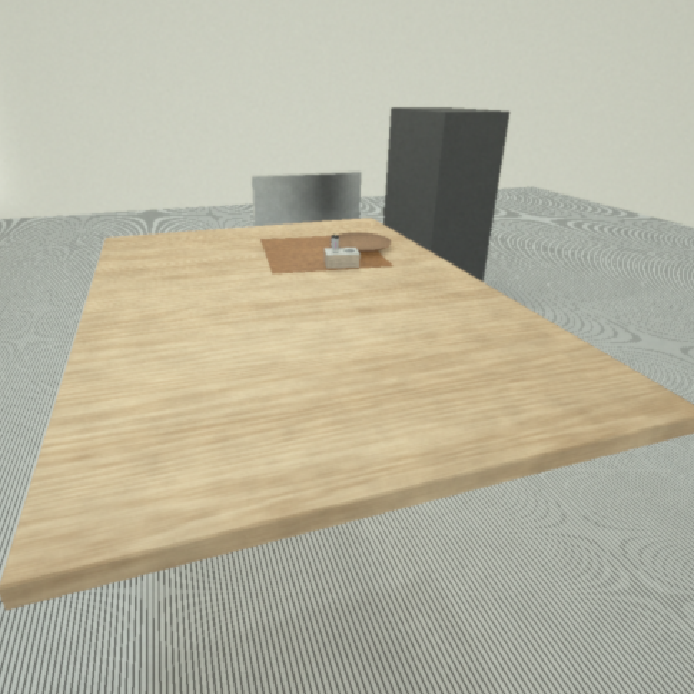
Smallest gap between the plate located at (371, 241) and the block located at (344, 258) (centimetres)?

4

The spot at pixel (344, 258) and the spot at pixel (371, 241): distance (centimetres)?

21

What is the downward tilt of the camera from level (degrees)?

29

